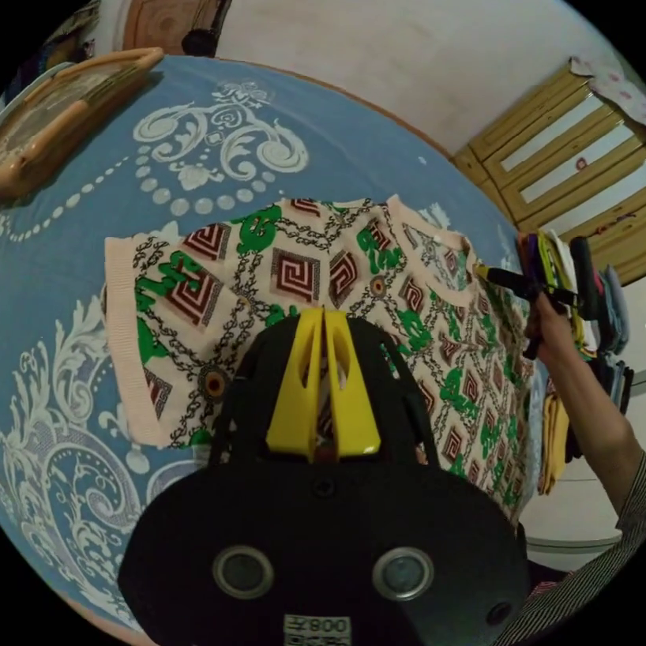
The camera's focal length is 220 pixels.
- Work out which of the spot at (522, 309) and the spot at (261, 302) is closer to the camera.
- The spot at (261, 302).
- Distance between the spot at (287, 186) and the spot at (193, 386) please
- ~23.0 cm.
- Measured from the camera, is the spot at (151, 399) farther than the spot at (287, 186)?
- No.
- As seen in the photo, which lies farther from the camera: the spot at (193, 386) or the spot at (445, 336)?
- The spot at (445, 336).
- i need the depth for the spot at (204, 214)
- ~18.4 cm.
